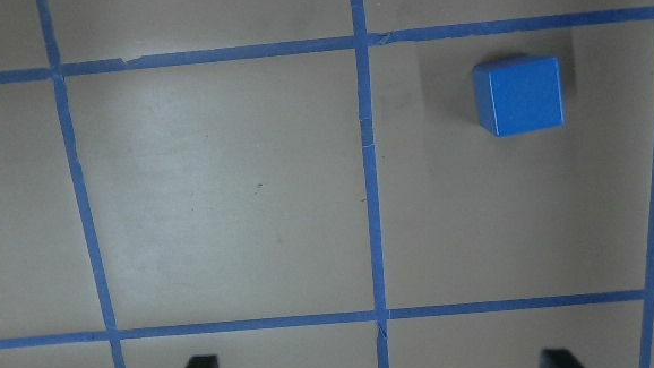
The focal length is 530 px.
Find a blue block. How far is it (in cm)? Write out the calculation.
Location: (517, 88)
Endpoints: (476, 103), (561, 87)
Apparent span = √((561 − 476)² + (103 − 87)²) = 86 px
Actual span ≈ 6.2 cm
Distance from the camera = focal length × actual span / apparent span = 530 × 6.2 / 86 = 38.2 cm
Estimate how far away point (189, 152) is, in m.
0.44
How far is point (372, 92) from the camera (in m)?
0.43
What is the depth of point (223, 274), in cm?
46.7
